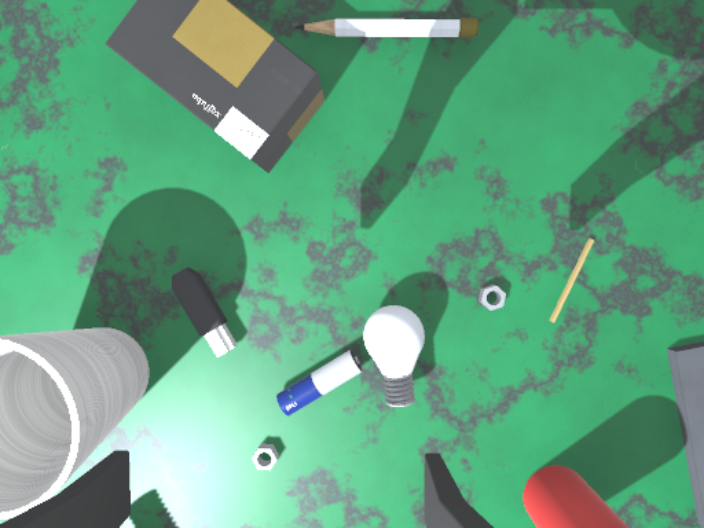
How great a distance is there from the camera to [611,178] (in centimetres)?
25.4

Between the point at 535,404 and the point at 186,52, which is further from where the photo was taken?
the point at 535,404

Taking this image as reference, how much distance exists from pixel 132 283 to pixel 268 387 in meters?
0.10

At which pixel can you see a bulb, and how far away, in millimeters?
(395, 349), 227 millimeters

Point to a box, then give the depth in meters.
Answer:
[223, 72], 0.213 meters

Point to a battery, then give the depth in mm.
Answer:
[319, 382], 248 mm

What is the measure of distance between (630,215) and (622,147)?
0.04m

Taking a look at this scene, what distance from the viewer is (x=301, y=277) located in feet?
0.85

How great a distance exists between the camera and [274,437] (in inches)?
10.41

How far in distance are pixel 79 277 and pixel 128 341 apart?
51 millimetres

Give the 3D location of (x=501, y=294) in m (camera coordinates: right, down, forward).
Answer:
(0.085, 0.018, 0.251)

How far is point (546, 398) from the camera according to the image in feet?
0.85

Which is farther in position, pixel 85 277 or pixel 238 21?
pixel 85 277

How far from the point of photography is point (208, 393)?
0.26m

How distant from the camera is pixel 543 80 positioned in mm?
252

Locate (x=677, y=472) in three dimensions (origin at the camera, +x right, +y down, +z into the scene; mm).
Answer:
(192, 123, 260)

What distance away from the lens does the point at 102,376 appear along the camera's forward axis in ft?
0.69

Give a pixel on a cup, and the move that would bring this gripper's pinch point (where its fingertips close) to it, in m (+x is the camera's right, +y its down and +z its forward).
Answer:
[40, 410], offset (-0.147, 0.009, 0.099)

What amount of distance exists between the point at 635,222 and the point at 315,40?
0.697ft

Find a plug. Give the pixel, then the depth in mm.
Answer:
[202, 310], 249 mm

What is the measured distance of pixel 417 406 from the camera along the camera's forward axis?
0.26 metres

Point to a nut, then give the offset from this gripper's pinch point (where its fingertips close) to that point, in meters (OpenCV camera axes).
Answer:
(261, 462), offset (-0.029, 0.046, 0.118)
